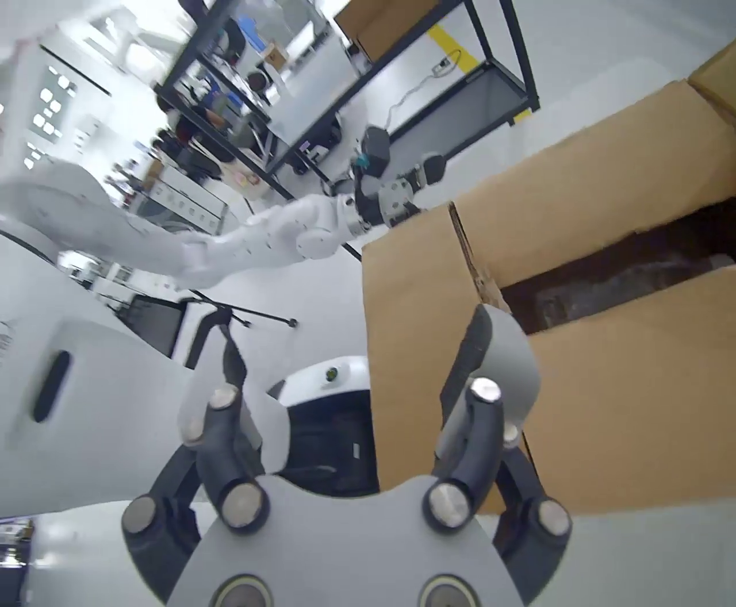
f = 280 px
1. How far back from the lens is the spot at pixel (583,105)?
About 110.7cm from the camera.
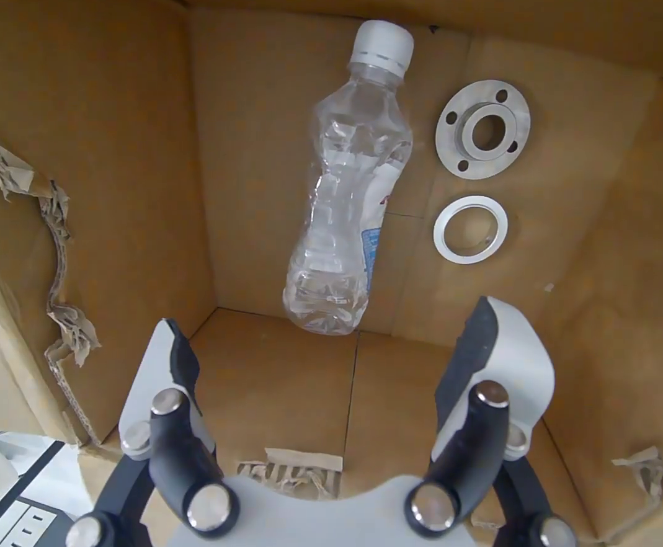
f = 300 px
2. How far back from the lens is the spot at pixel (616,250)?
About 18.5cm from the camera.
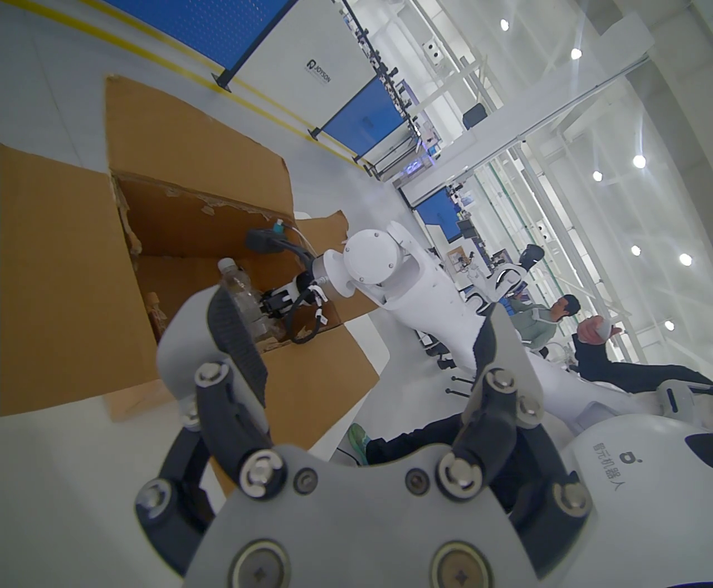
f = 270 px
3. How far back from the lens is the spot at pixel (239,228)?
About 45.9cm from the camera.
